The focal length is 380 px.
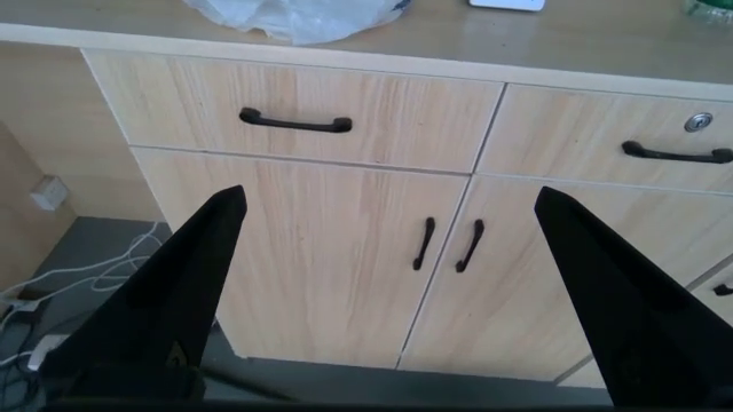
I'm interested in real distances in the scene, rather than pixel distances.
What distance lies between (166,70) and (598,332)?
45.4cm

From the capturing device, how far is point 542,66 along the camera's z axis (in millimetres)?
389

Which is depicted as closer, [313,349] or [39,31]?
[39,31]

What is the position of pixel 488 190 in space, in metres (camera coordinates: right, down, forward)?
(0.165, -0.034, 0.517)

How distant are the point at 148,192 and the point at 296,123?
1035 millimetres

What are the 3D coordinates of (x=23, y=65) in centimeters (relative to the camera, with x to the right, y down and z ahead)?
(-83.4, -36.8, 93.0)

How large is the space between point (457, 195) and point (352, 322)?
434 millimetres

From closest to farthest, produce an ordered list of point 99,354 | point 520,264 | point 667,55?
point 99,354
point 667,55
point 520,264

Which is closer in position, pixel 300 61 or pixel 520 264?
pixel 300 61

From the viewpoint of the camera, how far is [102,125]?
105.2 centimetres

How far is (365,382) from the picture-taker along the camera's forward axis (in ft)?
3.47

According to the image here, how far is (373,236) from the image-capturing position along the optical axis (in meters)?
0.60

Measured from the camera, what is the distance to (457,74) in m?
0.39

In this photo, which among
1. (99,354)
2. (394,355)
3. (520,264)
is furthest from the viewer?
(394,355)

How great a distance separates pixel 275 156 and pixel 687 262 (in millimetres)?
685

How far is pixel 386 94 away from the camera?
1.360ft

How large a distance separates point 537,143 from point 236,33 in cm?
35.8

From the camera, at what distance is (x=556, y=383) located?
107.3 cm

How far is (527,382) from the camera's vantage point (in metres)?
1.08

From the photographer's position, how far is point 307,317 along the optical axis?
0.83 meters

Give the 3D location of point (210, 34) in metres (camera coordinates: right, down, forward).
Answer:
(-0.159, -0.185, 0.388)

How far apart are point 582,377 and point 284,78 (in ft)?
3.48

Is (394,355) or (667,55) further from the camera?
(394,355)
